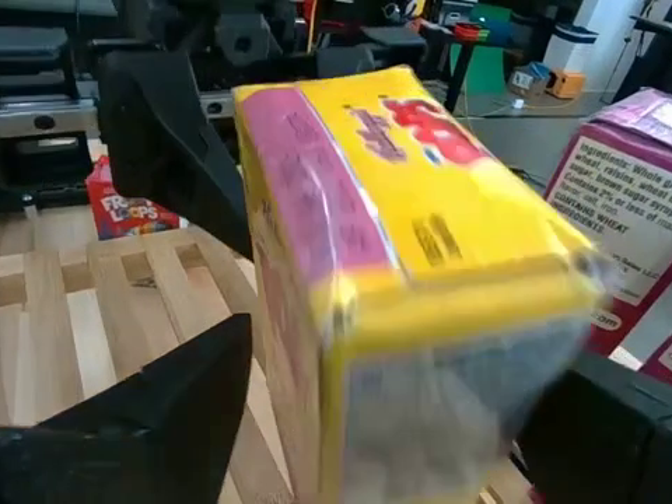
Is a rightward sweep from the image centre the one that risks meeting the pink Raisin Bran box at 650,184?
Options: no | yes
yes
If you were aiming the camera, would you swing it left or right to put the pink Raisin Bran box at 650,184 dead centre?
Options: left | right
right
Drag the red box at 128,216 horizontally toward the nearest side edge of the frame. Which of its sides is at the back, left or right?
Options: right | left
right
